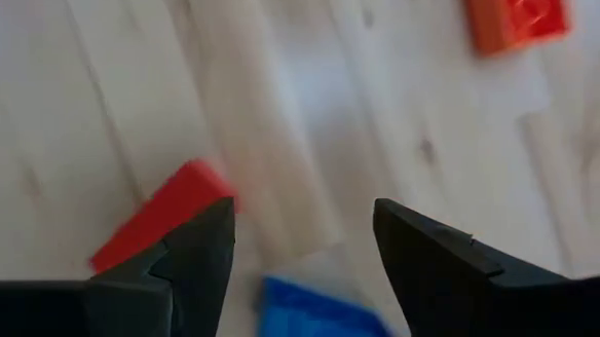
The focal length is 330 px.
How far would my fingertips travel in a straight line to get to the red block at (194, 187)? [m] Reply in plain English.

The gap is 0.052 m.

